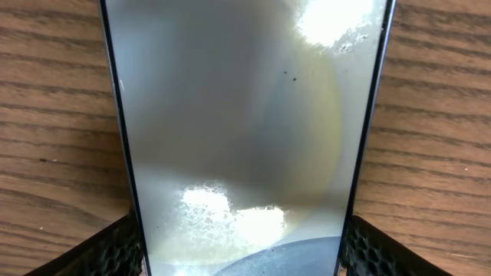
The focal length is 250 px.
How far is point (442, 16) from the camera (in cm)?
7.7
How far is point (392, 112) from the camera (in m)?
0.09
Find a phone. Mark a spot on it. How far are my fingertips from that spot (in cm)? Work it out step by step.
Where the fingertips would meet: at (243, 226), depth ≈ 9.5 cm
Phone: at (246, 75), depth ≈ 6.9 cm
Ahead = object depth − fingertip depth = 6.9 − 9.5 = -2.6 cm
Right of the fingertips ≈ 0.1 cm
Down from the fingertips ≈ -5.1 cm
Total distance = √(ahead² + right² + down²) = √((-2.6)² + 0.1² + (-5.1)²) = 5.7 cm
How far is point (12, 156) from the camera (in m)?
0.08
